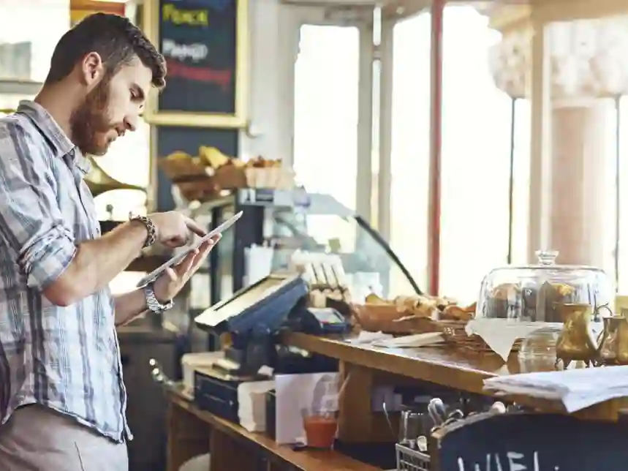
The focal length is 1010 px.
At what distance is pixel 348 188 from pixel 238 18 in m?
1.12

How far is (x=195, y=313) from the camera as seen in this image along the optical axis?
423 centimetres

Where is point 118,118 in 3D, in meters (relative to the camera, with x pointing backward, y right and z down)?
(-1.96, -0.38, -0.23)

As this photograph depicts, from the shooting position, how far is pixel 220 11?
17.2ft

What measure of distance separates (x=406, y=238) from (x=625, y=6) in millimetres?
1777

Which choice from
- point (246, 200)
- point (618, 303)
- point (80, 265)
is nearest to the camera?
point (80, 265)

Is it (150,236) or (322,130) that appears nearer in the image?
(150,236)

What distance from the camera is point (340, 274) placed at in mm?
3214

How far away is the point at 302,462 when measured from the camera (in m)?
2.45

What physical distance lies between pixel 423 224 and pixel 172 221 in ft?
11.8

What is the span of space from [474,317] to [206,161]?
2049 mm

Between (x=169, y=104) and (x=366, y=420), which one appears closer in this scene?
(x=366, y=420)

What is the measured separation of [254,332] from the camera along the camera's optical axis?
2932mm

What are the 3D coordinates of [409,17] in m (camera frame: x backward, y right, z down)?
(-5.53, 0.52, -1.19)

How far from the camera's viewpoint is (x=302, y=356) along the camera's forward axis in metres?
3.08

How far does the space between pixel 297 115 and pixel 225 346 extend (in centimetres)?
244

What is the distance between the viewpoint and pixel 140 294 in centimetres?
225

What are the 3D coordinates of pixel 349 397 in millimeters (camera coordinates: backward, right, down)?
(-2591, 90, 414)

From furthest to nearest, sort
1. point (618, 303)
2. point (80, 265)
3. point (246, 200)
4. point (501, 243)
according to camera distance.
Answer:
1. point (501, 243)
2. point (246, 200)
3. point (618, 303)
4. point (80, 265)

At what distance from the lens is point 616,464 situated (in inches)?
69.0

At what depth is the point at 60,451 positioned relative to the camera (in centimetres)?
181

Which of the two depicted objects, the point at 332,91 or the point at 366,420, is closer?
the point at 366,420

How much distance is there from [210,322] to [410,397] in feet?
2.35
